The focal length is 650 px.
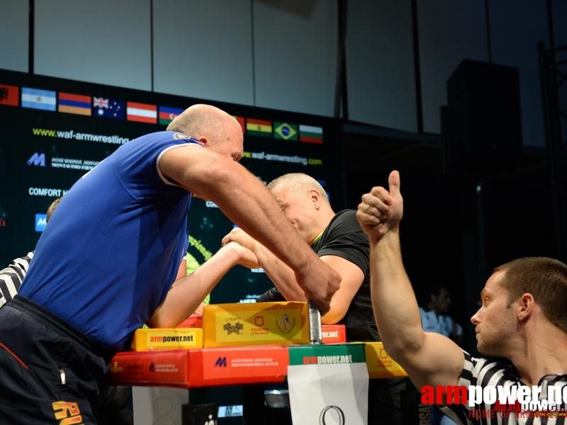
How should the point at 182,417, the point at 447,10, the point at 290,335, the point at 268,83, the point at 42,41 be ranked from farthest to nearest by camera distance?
1. the point at 447,10
2. the point at 268,83
3. the point at 42,41
4. the point at 290,335
5. the point at 182,417

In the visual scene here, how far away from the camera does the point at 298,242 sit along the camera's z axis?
1.42 meters

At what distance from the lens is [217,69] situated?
5.51m

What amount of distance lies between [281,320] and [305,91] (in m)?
4.59

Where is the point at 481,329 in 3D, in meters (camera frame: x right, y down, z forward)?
(0.58, 0.34, 1.91)

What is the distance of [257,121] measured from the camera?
5.18 m

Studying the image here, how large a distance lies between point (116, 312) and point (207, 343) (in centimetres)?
23

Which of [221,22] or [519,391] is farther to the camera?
[221,22]

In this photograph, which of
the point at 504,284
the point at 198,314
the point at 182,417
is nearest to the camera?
the point at 182,417

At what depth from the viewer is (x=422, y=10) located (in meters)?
6.76

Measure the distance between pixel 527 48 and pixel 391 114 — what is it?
2049mm

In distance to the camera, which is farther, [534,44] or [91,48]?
[534,44]

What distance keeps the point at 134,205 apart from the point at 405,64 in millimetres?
5507

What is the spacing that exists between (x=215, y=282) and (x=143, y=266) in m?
0.42

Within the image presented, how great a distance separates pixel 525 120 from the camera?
7145 mm

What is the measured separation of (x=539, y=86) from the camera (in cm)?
736

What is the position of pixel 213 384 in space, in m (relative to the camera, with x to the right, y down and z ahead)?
(-0.13, 0.33, 1.26)

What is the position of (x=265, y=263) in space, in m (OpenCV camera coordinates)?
(-0.06, 0.17, 2.11)

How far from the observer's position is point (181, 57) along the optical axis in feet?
17.6

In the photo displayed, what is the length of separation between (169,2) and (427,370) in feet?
14.7

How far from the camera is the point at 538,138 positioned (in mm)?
7237

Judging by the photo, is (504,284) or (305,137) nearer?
(504,284)

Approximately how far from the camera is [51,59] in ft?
15.9
